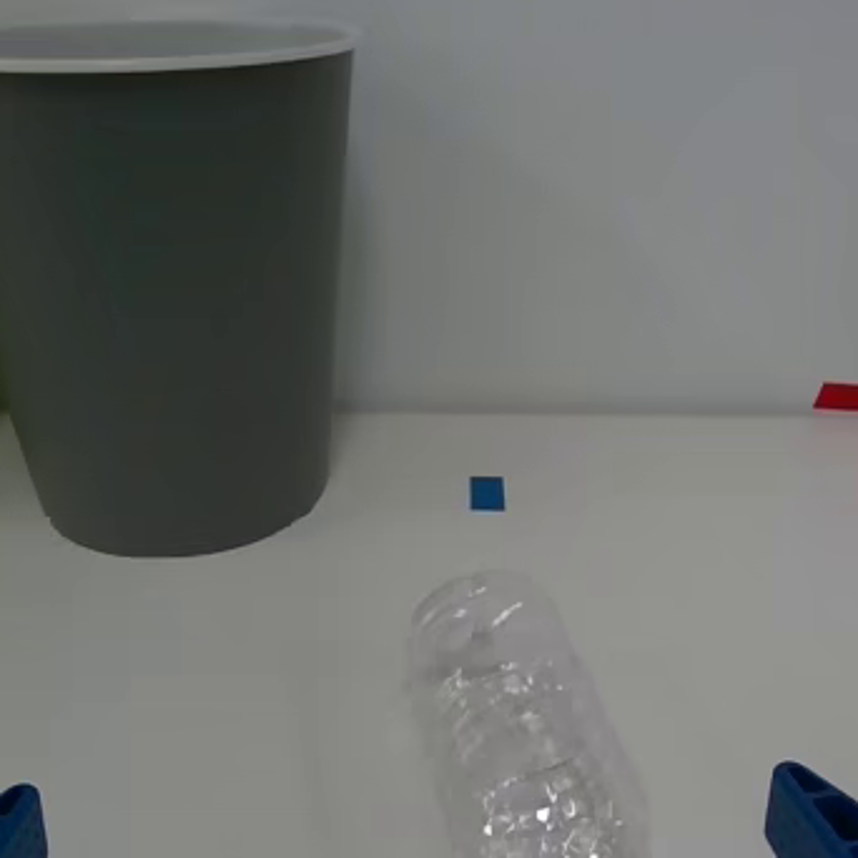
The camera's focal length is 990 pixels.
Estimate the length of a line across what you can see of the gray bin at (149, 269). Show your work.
Real size ≈ 28.0 cm
Edge pixels: (116, 26), (116, 553)
Apparent size = 553 − 26 = 527 px
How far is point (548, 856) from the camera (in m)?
0.287
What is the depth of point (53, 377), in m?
0.438
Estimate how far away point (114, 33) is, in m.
0.519
